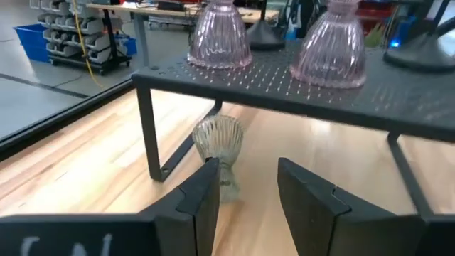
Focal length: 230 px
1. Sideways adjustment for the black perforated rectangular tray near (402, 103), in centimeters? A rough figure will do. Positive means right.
12
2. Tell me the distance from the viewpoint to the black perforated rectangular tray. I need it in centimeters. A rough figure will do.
18
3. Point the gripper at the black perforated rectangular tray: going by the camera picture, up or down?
up
